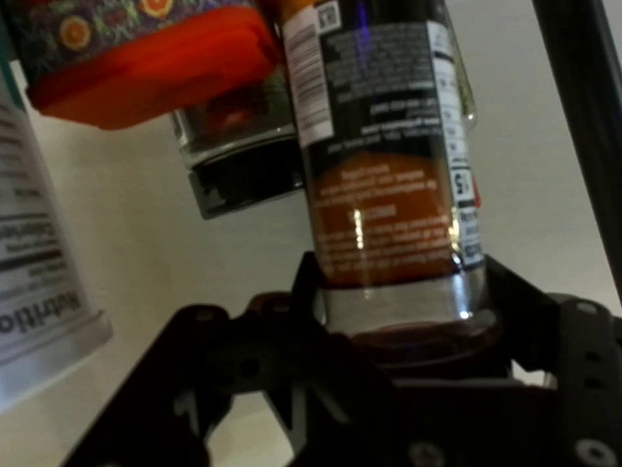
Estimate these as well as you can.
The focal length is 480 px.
Given 6.8 in, is the spice bottle at (380, 143) nearer the camera than that?

yes

What distance is the spot at pixel (466, 35) from the camera at, in inches? Round it. Leave out the unit.

15

If I'm looking through this camera, how far away is the spot at pixel (335, 237), in inches? Round it. Leave out the unit.

5

Depth to the spot at pixel (461, 232), please. Report lengths in inches. Round it. Leave out the unit.

5

How far off is the spot at pixel (483, 320) from whoever took this picture, in inches? Round it. Leave out the unit.

5

Depth estimate for the spot at pixel (453, 253), please. Report lengths in inches. Round it. Leave out the unit.

5

